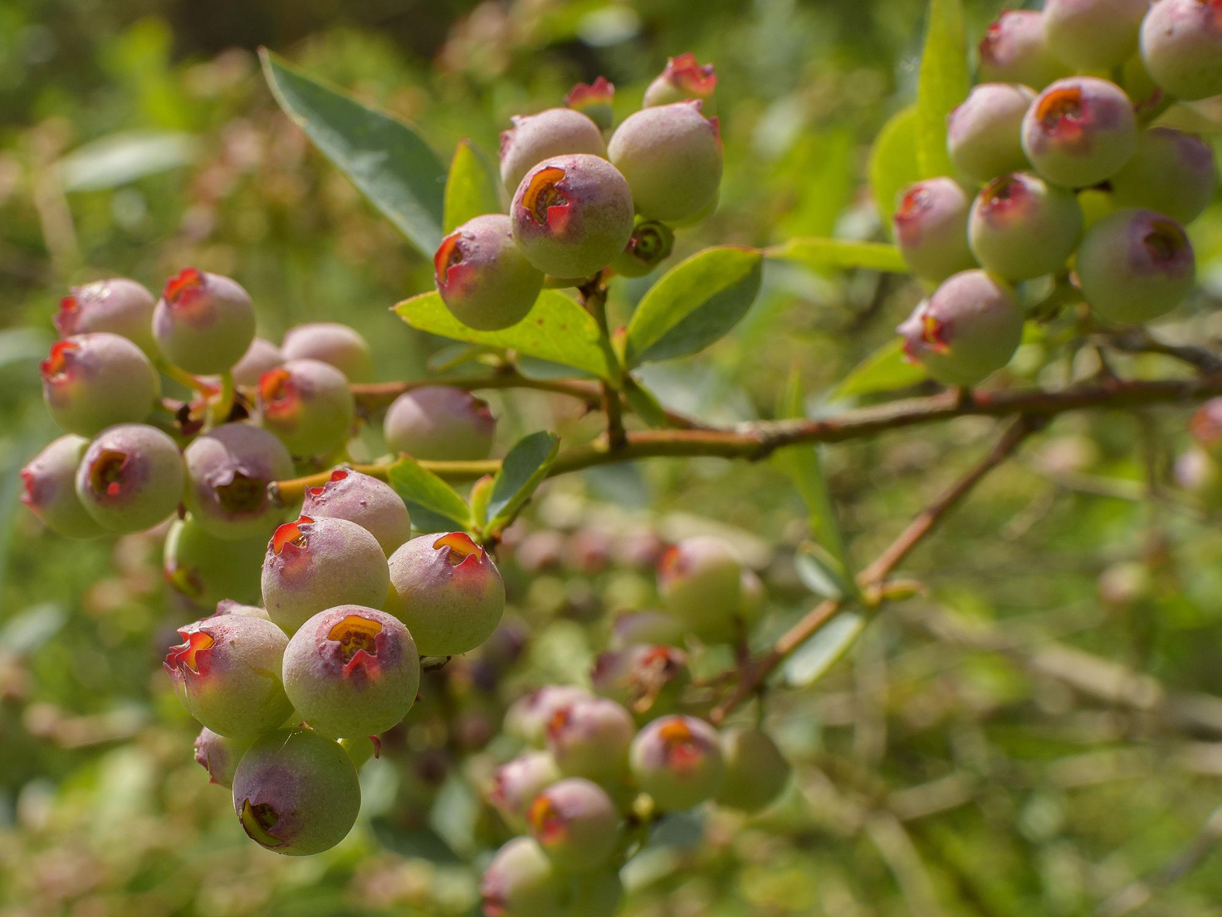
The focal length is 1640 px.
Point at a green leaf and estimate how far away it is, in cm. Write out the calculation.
Location: (529, 334)
Edges: (395, 309), (607, 348)
Span in the image = sqrt((607 - 395)^2 + (348 - 309)^2) = 216 px
True span ≈ 2.0 cm
Depth = focal length * true span / span in the image = 1640 * 2.0 / 216 = 15.2 cm
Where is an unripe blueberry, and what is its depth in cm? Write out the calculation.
Location: (352, 671)
Edges: (283, 670), (419, 672)
Span in the image = sqrt((419 - 283)^2 + (672 - 670)^2) = 136 px
True span ≈ 1.1 cm
Depth = focal length * true span / span in the image = 1640 * 1.1 / 136 = 13.3 cm
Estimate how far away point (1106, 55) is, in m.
0.162
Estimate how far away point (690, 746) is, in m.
0.171
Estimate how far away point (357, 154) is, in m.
0.176
